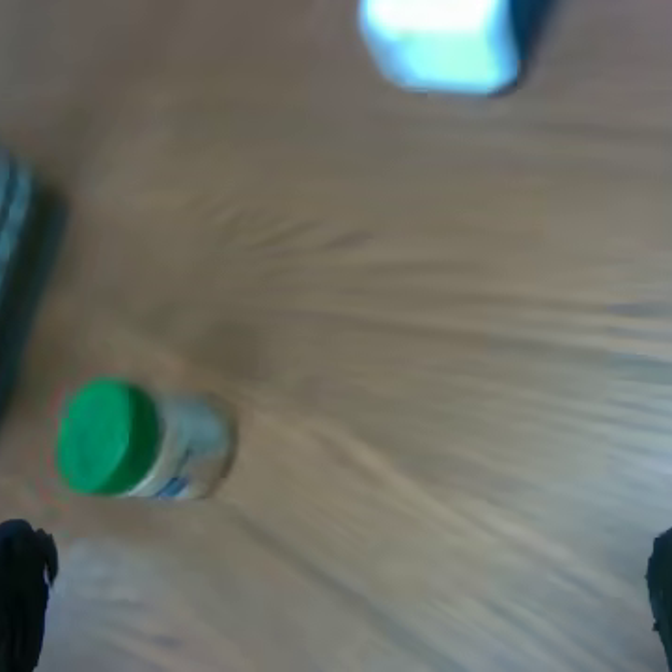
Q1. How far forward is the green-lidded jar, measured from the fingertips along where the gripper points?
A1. 0.209 m

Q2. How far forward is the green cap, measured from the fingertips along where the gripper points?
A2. 0.208 m

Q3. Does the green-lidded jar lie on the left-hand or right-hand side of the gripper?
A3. left

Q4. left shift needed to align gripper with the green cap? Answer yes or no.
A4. yes

